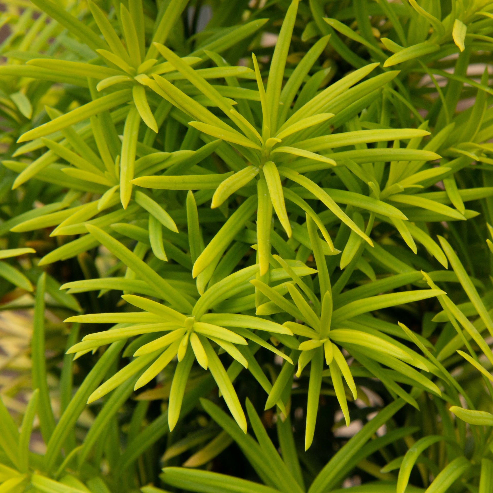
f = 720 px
Input: Length of the rosette of leaves at pixel (179, 336) (longest side), in mm? A rough figure will do.
Output: 80 mm.
Input: Camera distance of the rosette of leaves at pixel (179, 336), in mm? A rough figure will do.
Output: 238 mm.
